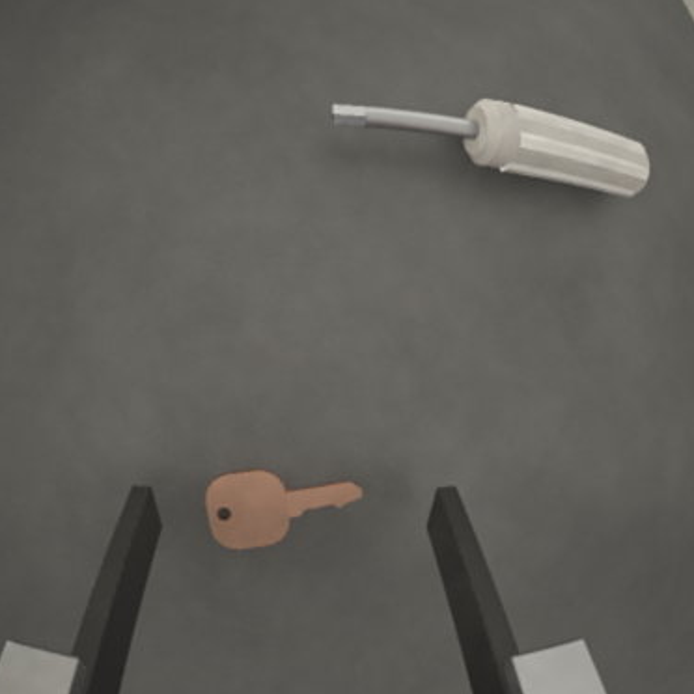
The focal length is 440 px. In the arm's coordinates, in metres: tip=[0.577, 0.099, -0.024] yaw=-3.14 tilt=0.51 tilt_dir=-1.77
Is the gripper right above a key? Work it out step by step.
Key: pixel (265, 506)
Spot straight below the gripper: (290, 500)
Gap right in the picture ≈ -0.007 m
Gap up in the picture ≈ -0.001 m
Picture right, in the arm's axes = (cos(yaw), sin(yaw)) = (cos(-3.14), sin(-3.14)) = (-1.000, -0.002)
Picture up, in the arm's axes = (-sin(yaw), cos(yaw)) = (0.002, -1.000)
Move = gap right × picture right + gap up × picture up = -0.007 × (-1.000, -0.002) + (-0.001) × (0.002, -1.000) = (0.007, 0.001) m
Target = tip + move = (0.577, 0.099) + (0.007, 0.001) = (0.584, 0.100) m
Distance to move = √(0.007² + 0.001²) = 0.007 m
Lined up (within 0.02 m)? 0.007 < 0.02, so yes
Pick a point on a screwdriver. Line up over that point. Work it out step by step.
Screwdriver: pixel (523, 142)
Spot straight below the gripper: (290, 500)
Gap right in the picture ≈ 0.068 m
Gap up in the picture ≈ 0.106 m
Picture right, in the arm's axes = (cos(yaw), sin(yaw)) = (cos(-3.14), sin(-3.14)) = (-1.000, -0.002)
Picture up, in the arm's axes = (-sin(yaw), cos(yaw)) = (0.002, -1.000)
Move = gap right × picture right + gap up × picture up = 0.068 × (-1.000, -0.002) + 0.106 × (0.002, -1.000) = (-0.068, -0.106) m
Target = tip + move = (0.577, 0.099) + (-0.068, -0.106) = (0.509, -0.007) m
Distance to move = √((-0.068)² + (-0.106)²) = 0.126 m
Lined up before the move (within 0.02 m)? 0.126 ≥ 0.02, so no
